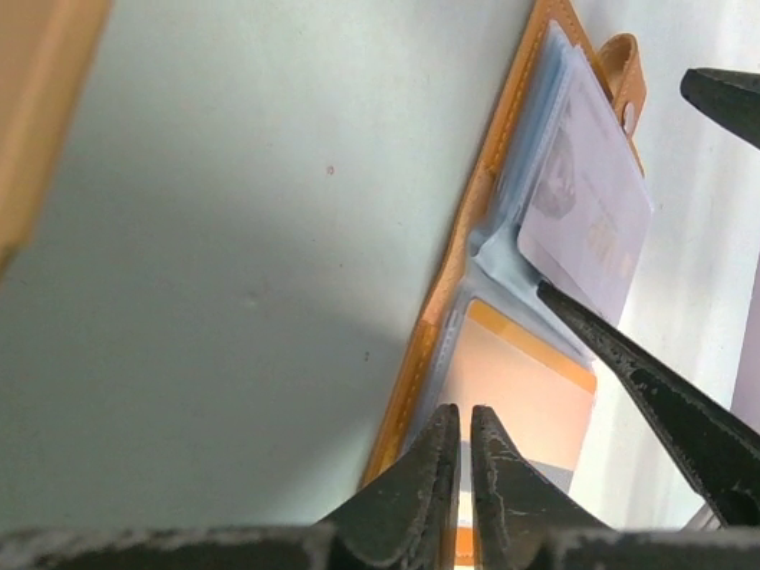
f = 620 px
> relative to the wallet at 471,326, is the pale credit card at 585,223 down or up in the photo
up
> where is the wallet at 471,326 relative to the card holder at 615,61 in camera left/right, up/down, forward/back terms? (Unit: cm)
left by 5, then down by 9, then back by 5
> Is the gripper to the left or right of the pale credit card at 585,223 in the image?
left
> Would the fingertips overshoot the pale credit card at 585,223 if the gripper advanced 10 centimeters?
Yes
